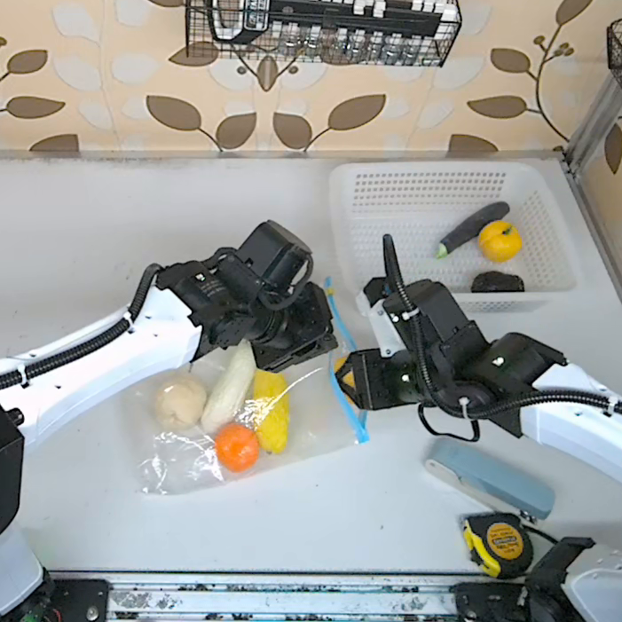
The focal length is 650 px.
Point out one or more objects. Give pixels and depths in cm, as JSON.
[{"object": "yellow orange with green stem", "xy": [500, 241], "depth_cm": 102.5}, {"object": "beige potato toy", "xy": [181, 404], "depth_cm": 87.1}, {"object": "clear zip bag blue zipper", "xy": [225, 419], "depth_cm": 87.8}, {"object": "orange toy fruit", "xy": [238, 445], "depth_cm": 83.6}, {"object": "yellow black tape measure", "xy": [498, 541], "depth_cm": 78.2}, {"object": "white plastic perforated basket", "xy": [445, 224], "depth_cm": 112.0}]
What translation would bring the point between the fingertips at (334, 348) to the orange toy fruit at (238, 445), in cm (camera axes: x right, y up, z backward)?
-11.6, -13.2, -3.9
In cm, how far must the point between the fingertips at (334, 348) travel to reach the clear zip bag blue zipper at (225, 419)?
19.1
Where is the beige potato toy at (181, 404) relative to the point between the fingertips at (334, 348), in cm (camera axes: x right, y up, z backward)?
-19.1, -8.9, -7.5
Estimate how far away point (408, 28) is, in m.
0.861
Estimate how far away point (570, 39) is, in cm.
107.4
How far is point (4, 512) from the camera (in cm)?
47.3
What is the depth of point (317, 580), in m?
0.784
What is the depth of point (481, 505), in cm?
83.8
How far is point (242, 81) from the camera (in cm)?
113.8
